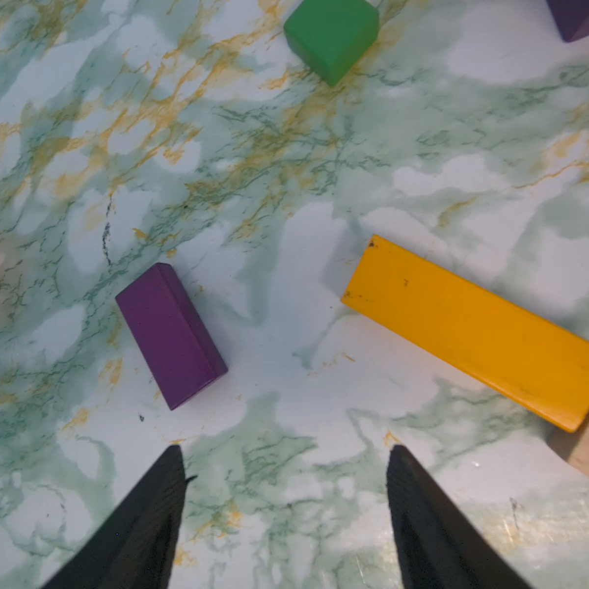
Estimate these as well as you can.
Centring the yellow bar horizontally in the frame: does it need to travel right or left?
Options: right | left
left
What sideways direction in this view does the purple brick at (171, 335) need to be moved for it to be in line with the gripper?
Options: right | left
right
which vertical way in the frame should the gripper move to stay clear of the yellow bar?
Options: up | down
down
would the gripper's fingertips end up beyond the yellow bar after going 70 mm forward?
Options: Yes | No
Yes
